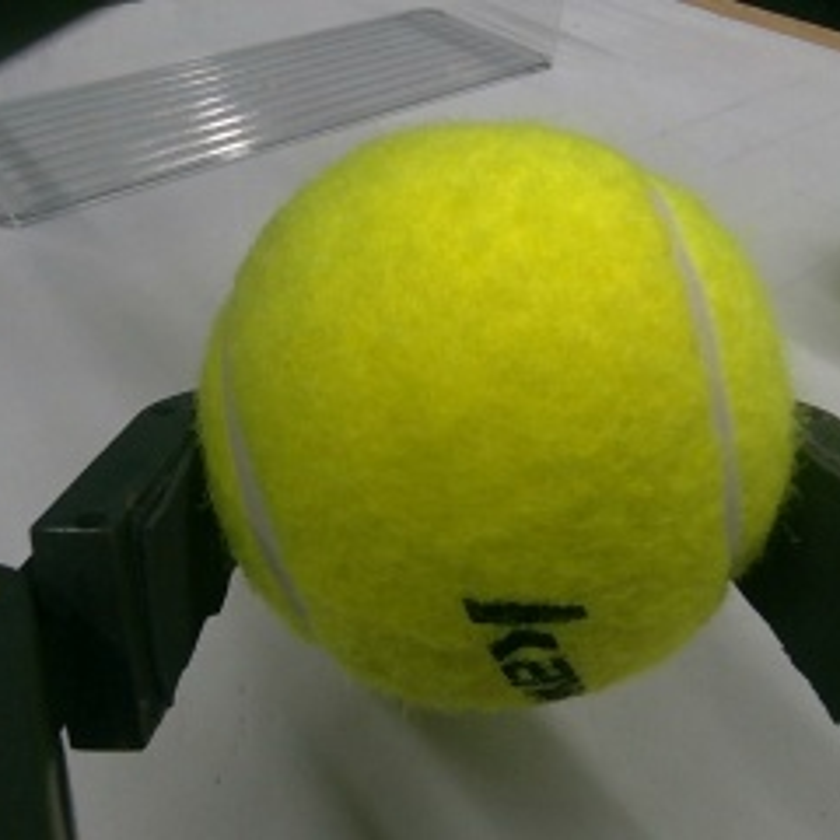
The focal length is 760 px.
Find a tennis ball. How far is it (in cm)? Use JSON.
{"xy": [495, 400], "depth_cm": 5.0}
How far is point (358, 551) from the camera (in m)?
0.054
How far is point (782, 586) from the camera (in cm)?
8.2
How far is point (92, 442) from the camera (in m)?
0.169
